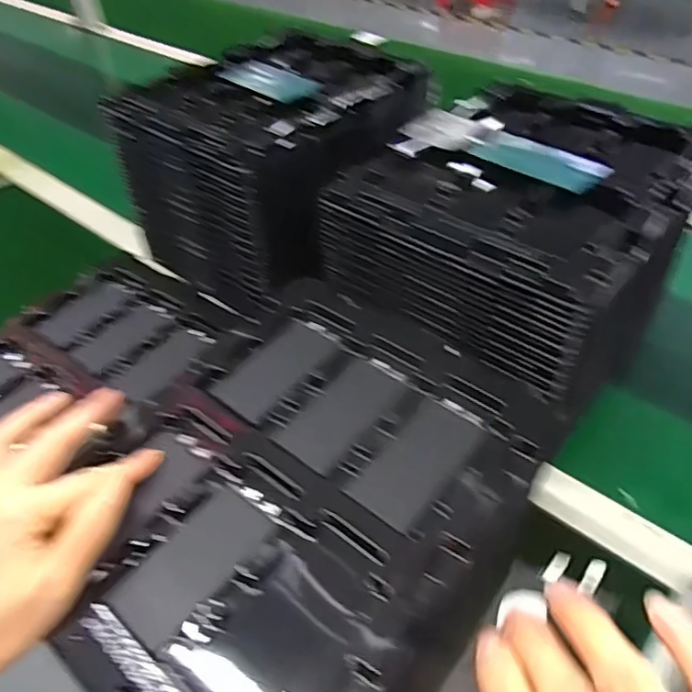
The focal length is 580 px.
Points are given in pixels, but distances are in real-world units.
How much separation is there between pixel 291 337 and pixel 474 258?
0.14 metres

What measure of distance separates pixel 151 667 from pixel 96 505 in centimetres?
8.3

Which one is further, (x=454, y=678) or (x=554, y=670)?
(x=454, y=678)

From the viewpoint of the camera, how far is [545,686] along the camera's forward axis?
0.616ft

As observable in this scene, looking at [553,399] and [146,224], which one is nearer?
[553,399]

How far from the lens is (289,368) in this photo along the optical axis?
38.7cm

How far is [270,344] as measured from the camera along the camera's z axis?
0.41m

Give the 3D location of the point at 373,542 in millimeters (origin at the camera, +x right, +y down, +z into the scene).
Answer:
(14, 103, 301)

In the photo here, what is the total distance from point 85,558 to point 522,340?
28.6 cm

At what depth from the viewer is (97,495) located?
301 millimetres

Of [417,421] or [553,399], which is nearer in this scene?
[417,421]

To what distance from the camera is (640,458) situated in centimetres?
47.3

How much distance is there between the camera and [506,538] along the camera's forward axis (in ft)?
1.02

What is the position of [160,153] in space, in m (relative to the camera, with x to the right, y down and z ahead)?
(-0.175, -0.181, 0.545)

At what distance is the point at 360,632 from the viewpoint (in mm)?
270

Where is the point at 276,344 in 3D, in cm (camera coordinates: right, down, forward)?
(-4.9, -0.1, 40.6)

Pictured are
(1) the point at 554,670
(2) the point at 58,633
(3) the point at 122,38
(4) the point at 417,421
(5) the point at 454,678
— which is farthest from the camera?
(3) the point at 122,38

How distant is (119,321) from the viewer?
550 mm

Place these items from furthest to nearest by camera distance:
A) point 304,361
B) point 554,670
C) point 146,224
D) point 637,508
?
1. point 146,224
2. point 637,508
3. point 304,361
4. point 554,670

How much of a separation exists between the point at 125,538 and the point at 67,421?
0.07 meters

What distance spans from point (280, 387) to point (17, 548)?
0.17 meters

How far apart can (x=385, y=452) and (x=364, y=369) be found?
0.07m

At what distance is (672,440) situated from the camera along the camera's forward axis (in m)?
0.47
